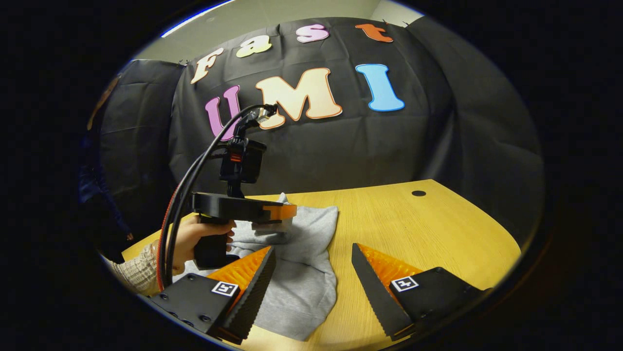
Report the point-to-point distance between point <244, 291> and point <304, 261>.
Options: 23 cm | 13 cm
23 cm
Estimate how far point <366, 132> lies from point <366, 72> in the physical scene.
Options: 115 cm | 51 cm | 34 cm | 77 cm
34 cm
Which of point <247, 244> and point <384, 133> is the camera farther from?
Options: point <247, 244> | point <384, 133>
point <384, 133>
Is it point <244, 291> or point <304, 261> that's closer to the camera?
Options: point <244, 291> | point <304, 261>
point <244, 291>
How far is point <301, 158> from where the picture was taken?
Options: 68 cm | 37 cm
68 cm
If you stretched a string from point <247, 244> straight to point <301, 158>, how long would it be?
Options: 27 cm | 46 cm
46 cm
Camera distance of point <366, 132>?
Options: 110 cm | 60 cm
60 cm
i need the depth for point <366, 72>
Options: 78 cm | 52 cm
52 cm
